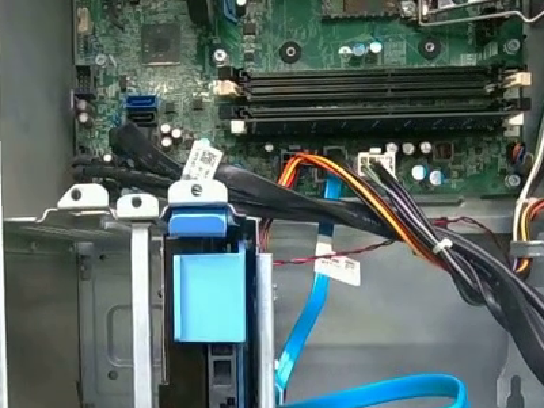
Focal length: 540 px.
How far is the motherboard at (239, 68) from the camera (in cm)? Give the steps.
Actual size ≈ 23.2 cm
Endpoints: (78, 67), (517, 71)
Apparent size = √((517 - 78)² + (71 - 67)²) = 439 px
Depth = focal length · actual size / apparent size = 540 · 23.2 / 439 = 28.5 cm
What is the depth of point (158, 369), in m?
0.169
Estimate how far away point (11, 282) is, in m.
0.218
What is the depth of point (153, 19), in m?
0.298
